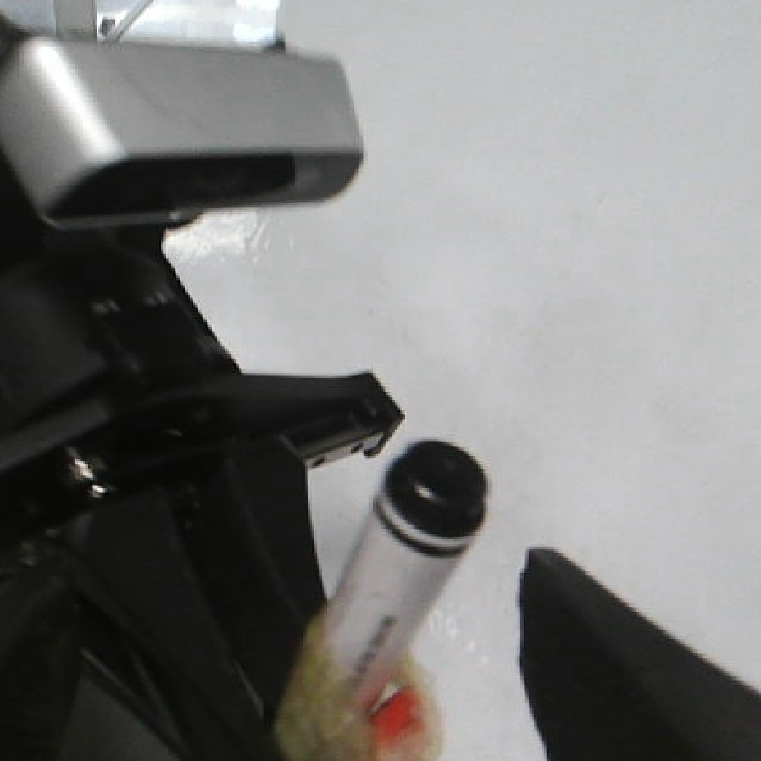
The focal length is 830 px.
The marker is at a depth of 11.2 cm.
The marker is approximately 1.4 cm in width.
